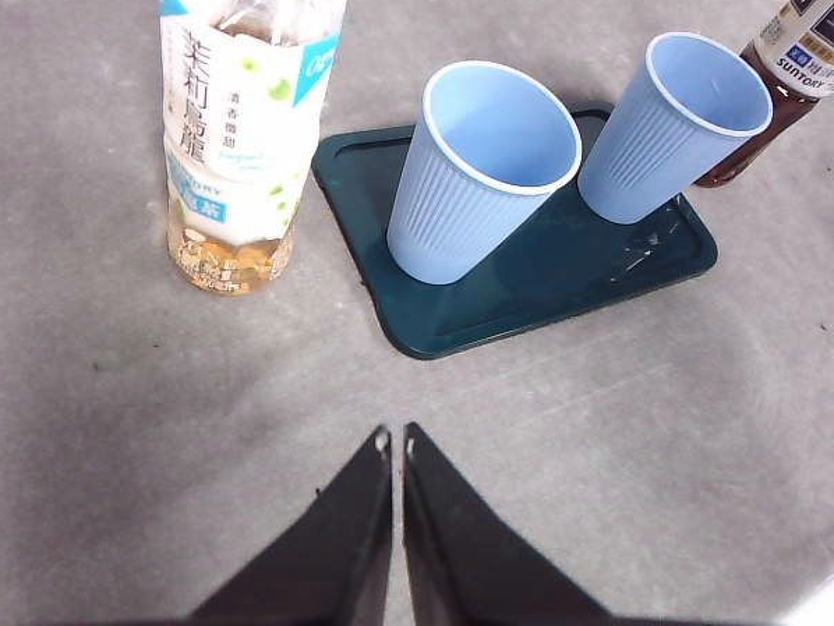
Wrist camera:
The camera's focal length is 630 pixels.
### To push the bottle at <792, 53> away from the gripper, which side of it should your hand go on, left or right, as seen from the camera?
left

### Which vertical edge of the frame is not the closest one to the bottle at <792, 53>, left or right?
left

